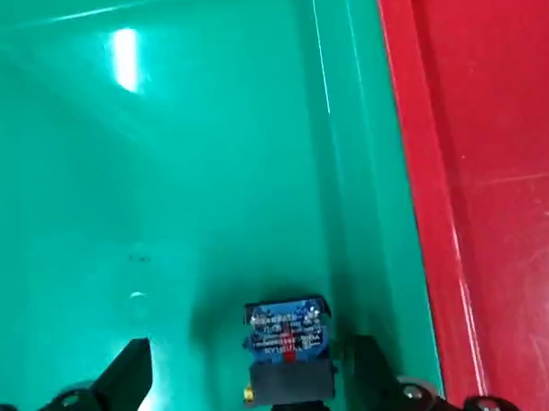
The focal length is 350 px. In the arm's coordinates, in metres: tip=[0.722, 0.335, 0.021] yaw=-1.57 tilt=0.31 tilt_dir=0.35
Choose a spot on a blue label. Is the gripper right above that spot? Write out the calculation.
Blue label: at (288, 346)
Where the gripper would land: (256, 340)
Gap right in the picture ≈ 0.016 m
Gap up in the picture ≈ 0.000 m
Picture right, in the arm's axes = (cos(yaw), sin(yaw)) = (cos(-1.57), sin(-1.57)) = (0.001, -1.000)
Picture up, in the arm's axes = (-sin(yaw), cos(yaw)) = (1.000, 0.001)
Move = gap right * picture right + gap up * picture up = 0.016 * (0.001, -1.000) + 0.000 * (1.000, 0.001) = (0.000, -0.016) m
New position = tip + move = (0.722, 0.335) + (0.000, -0.016) = (0.722, 0.319) m
Distance to move = sqrt(0.000^2 + (-0.016)^2) = 0.016 m
Lined up (within 0.02 m)? 0.016 < 0.02, so yes
